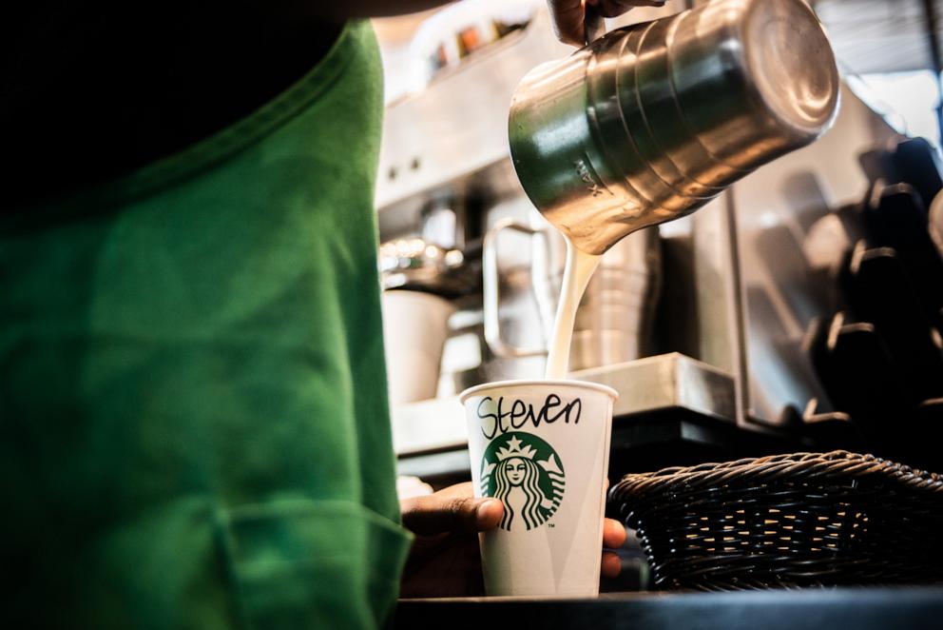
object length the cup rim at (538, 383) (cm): 9.0
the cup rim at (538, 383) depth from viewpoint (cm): 75.3
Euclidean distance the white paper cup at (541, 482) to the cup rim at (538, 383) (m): 0.054
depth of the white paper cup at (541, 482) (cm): 75.2
